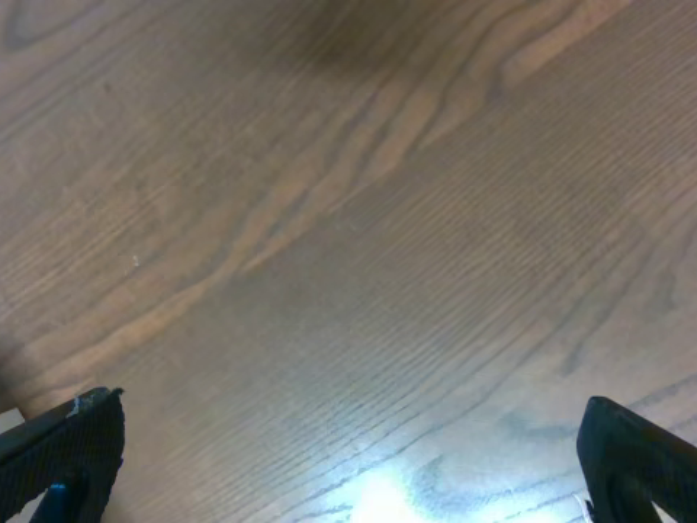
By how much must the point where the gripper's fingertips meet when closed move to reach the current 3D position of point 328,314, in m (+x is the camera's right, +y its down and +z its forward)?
(-0.013, 0.003, 0.238)

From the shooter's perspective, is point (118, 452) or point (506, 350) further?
point (506, 350)

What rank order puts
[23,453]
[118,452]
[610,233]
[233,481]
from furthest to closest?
[233,481] > [610,233] > [118,452] > [23,453]

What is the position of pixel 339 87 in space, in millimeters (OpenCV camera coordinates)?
(-7, -123, 332)

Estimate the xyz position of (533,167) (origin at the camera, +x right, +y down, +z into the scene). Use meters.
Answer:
(0.124, -0.063, 0.317)

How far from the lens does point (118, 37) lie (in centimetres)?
35.4

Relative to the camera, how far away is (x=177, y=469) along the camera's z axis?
1.138 ft

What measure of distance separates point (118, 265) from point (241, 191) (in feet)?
0.364

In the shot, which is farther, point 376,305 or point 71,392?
point 71,392

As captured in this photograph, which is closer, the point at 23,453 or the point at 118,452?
the point at 23,453

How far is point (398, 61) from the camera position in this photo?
1.074 ft

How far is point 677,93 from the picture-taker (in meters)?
0.307

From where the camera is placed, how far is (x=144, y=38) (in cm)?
35.1

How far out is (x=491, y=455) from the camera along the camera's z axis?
32.0 centimetres

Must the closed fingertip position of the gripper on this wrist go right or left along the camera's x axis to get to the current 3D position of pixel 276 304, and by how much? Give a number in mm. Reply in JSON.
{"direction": "left", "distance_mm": 51}

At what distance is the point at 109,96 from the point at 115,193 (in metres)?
0.074

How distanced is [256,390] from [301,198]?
0.141 metres

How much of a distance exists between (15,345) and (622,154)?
0.465 meters

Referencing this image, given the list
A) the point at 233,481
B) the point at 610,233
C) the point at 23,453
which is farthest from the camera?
the point at 233,481

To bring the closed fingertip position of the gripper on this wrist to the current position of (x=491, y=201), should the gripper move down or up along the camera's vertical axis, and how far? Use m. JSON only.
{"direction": "up", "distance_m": 0.075}

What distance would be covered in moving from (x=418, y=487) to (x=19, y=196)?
1.218ft

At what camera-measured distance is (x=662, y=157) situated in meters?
0.308

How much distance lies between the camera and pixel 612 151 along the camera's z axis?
1.020 feet

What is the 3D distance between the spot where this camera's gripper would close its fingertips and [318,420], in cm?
25.2

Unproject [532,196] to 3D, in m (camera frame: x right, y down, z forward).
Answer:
(0.123, -0.043, 0.317)

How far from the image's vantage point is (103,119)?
0.355 m

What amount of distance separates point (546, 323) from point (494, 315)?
3.4 centimetres
